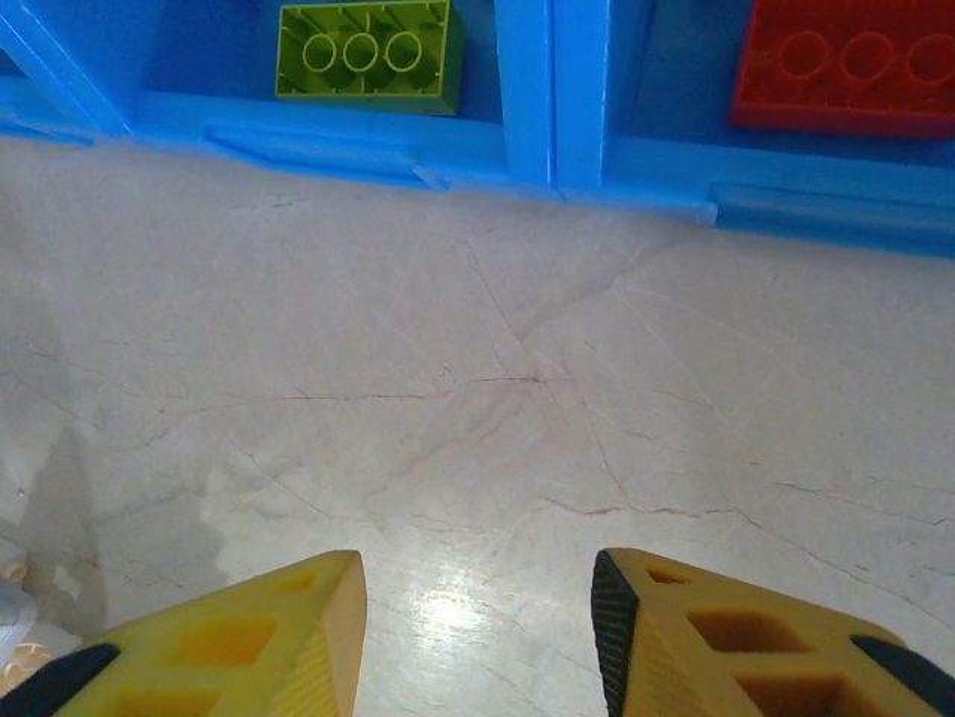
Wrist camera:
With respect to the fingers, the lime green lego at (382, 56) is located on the left.
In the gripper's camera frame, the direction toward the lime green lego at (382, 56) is up.
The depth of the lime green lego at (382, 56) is 7.9 in.
